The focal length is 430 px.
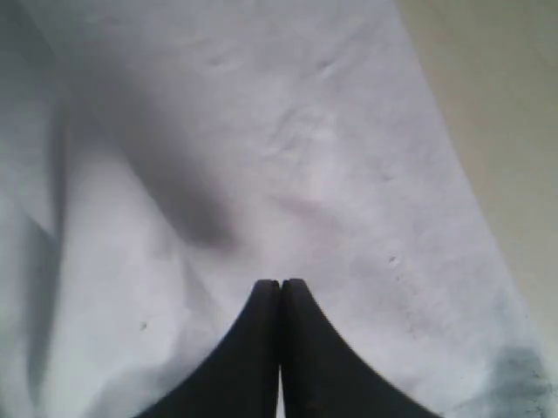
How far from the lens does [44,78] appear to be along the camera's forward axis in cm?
16.5

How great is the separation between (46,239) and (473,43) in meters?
0.180

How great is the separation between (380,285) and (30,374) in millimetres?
151

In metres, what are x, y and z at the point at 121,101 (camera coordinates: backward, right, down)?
(-0.166, -0.060, -0.035)

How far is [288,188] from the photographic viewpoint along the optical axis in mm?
168

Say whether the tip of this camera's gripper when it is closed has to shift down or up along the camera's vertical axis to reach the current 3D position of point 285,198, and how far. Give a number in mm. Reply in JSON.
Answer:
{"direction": "up", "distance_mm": 31}

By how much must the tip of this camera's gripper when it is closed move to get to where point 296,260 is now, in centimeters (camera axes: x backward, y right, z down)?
(-5.2, 0.6, -0.6)

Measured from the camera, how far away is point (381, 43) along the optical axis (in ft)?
0.523

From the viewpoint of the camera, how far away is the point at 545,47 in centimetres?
15.8

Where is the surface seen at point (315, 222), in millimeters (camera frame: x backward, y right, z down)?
(-170, 15, 12)

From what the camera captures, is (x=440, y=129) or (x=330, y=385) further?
(x=440, y=129)

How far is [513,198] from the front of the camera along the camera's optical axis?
16.6cm

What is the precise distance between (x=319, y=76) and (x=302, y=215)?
54mm

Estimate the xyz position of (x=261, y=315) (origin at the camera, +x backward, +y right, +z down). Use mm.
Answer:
(-94, -4, 27)

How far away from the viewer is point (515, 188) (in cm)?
16.5

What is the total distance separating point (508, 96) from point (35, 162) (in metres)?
0.182

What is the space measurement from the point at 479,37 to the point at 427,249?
8.1 centimetres

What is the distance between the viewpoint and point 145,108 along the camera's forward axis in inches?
6.53

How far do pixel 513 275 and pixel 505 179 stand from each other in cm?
3.8

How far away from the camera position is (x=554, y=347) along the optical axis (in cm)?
17.4

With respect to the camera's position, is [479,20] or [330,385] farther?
[479,20]

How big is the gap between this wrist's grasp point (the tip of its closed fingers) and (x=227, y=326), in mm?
65

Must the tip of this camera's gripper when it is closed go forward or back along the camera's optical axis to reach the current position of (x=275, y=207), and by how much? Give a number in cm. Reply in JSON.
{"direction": "forward", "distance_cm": 4.9}

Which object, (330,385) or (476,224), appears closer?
(330,385)

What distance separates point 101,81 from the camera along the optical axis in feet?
0.542
